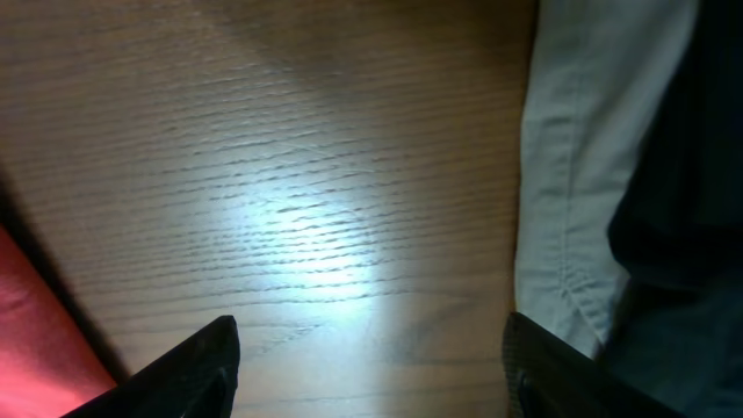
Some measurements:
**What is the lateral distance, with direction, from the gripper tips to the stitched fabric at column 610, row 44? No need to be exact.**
0.09m right

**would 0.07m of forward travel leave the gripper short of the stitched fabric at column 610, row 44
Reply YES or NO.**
YES

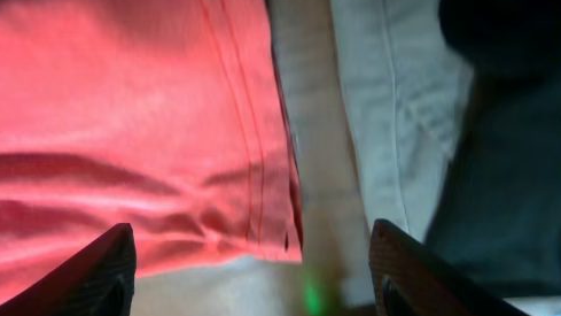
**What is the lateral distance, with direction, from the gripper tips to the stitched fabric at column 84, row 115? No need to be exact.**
0.07m left

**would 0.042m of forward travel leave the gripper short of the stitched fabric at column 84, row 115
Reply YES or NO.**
YES

